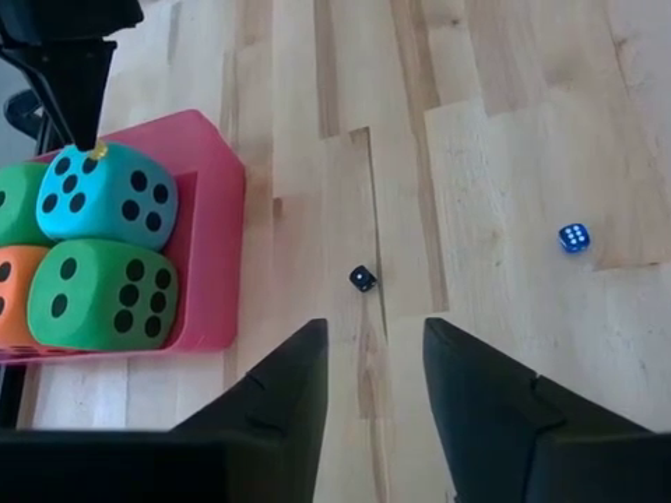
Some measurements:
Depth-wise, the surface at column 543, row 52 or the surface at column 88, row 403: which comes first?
The surface at column 543, row 52.
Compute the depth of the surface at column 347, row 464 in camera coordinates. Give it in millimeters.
291 mm.
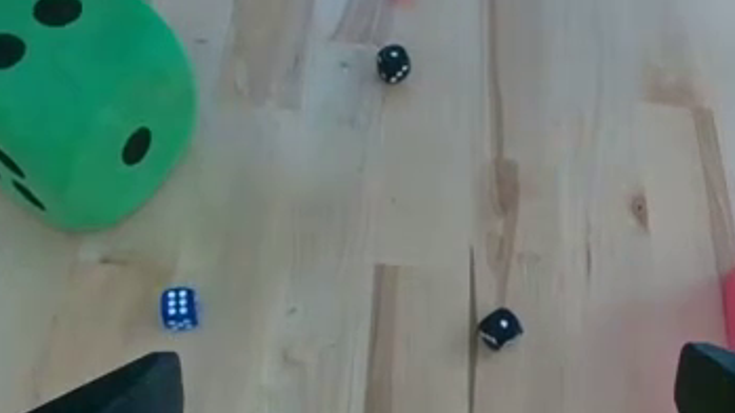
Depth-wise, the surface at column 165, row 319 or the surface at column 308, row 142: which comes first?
The surface at column 165, row 319.
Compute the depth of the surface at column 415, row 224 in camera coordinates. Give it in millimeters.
323 mm.
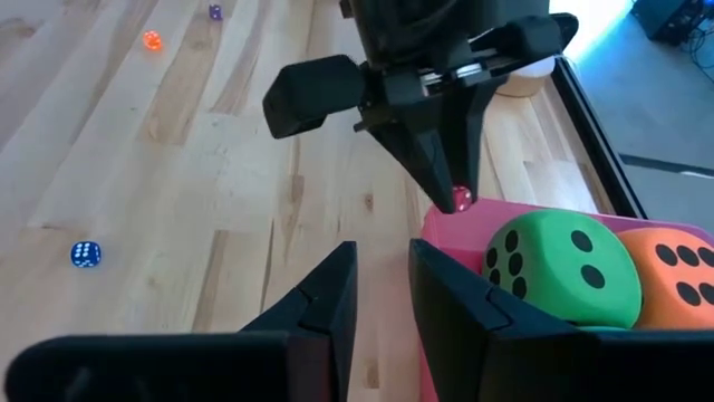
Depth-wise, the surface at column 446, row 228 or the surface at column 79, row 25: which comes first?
The surface at column 446, row 228.
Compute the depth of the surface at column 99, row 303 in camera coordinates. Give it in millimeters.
245 mm.
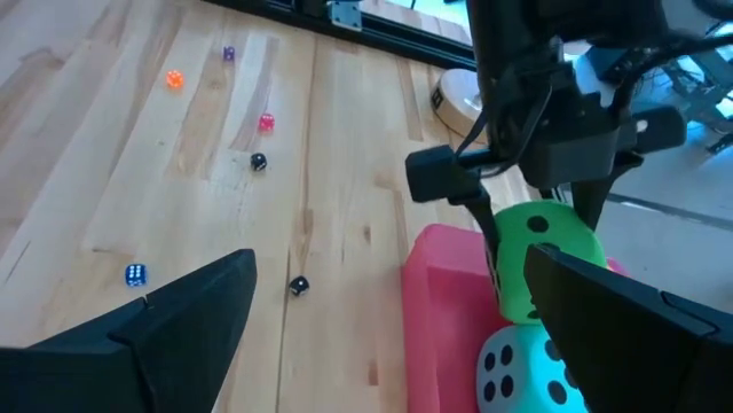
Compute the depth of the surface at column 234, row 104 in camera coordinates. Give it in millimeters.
460 mm.
